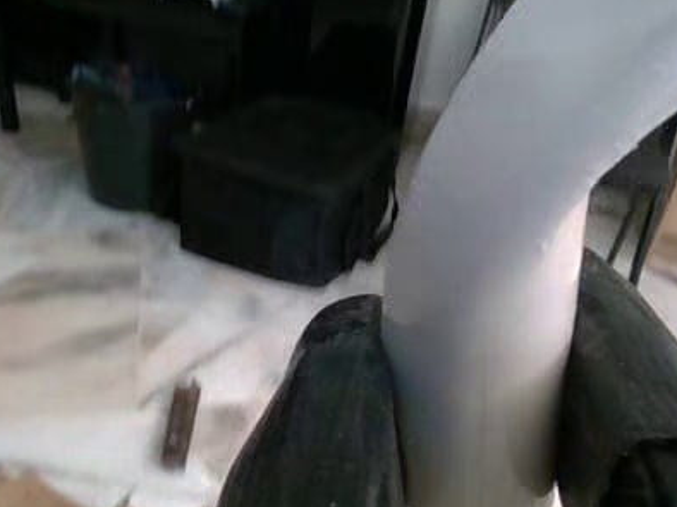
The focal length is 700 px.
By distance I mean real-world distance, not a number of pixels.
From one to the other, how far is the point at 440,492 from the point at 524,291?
0.099ft

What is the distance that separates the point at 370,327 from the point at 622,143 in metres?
0.032

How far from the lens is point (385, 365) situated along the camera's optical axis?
73 millimetres

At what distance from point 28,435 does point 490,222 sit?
1.040m

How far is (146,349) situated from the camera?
1.155 meters

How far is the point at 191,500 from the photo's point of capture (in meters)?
0.907

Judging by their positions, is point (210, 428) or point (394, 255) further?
point (210, 428)

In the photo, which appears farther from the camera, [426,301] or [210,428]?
[210,428]

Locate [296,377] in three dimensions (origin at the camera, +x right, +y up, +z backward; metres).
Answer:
(-0.004, -0.013, -0.072)

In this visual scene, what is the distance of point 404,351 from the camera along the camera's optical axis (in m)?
0.073

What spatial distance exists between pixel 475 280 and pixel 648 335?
0.064 feet

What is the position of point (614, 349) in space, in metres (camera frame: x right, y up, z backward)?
(0.027, -0.009, -0.066)

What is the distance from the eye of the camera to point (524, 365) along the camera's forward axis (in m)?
0.068

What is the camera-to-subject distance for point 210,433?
1.011 meters

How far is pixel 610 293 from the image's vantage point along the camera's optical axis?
7.5 centimetres

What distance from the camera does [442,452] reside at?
0.076 metres

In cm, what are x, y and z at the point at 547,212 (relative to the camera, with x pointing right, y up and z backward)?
(1.9, 0.4, -6.1)

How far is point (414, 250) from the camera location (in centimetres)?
6.9
